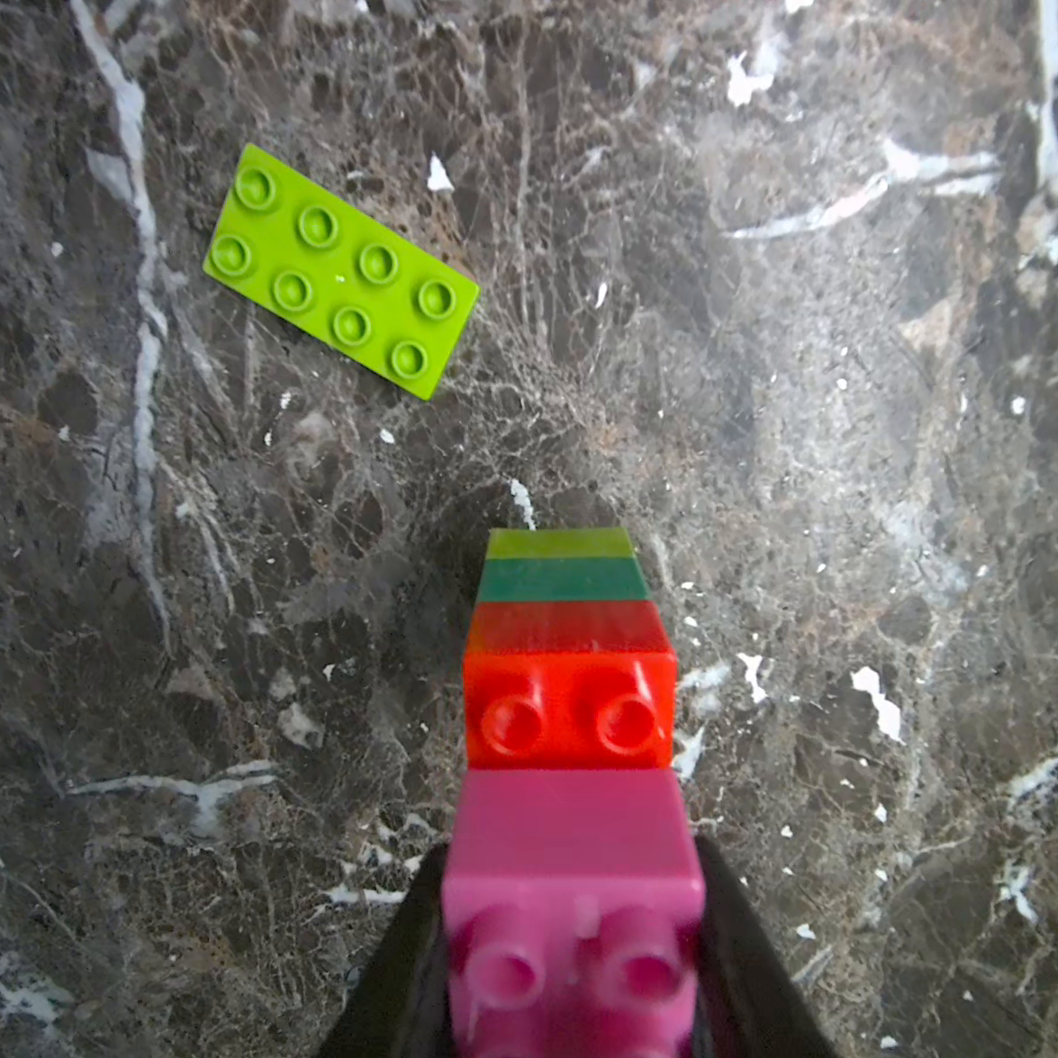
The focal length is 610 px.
When the wrist drifts left in the image from above the lime green brick at 299,249, is it going toward or away from the red toy brick at 569,665? -> Away from
Is the lime green brick at 299,249 the wrong answer to 'which is more to the right in this image, the lime green brick at 299,249 or the red toy brick at 569,665?' -> Yes
Suppose we store range-from-camera for the red toy brick at 569,665 and the lime green brick at 299,249. Which gets the maximum of the two ranges, the lime green brick at 299,249 or the red toy brick at 569,665? -> The lime green brick
Dragging both straight at the camera, does the small pink plastic brick at 575,883 reach it before the lime green brick at 299,249? -> Yes
